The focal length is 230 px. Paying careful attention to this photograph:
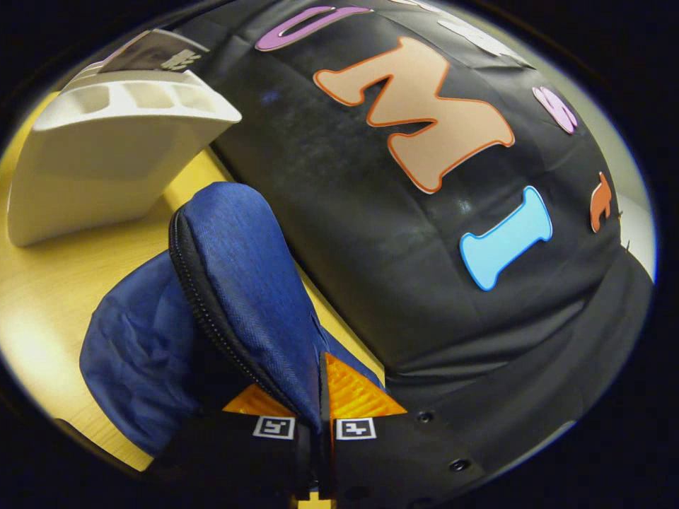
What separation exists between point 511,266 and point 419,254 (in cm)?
24.4

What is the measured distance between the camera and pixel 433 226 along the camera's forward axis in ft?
1.36

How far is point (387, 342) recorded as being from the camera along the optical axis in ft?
1.71

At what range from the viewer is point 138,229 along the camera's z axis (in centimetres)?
18.7

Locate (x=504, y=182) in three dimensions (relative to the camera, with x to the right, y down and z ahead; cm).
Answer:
(35.6, -17.4, 36.7)

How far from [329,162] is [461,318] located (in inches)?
19.26

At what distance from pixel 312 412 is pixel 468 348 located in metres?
0.59

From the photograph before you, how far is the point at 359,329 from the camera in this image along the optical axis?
1.718 ft

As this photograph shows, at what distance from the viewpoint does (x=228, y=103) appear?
0.591ft

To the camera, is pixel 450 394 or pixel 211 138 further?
pixel 450 394

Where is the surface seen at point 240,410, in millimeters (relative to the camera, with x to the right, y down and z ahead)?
(-39, 74, 67)

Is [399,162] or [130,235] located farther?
[399,162]

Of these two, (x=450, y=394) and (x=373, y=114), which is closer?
(x=373, y=114)

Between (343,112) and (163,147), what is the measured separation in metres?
0.34

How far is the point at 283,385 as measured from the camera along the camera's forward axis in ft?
0.24

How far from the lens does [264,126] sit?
1.307 feet

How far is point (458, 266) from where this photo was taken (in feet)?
1.43

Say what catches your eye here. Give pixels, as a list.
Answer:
- bookshelf (99, 163)
- zipper (204, 297)
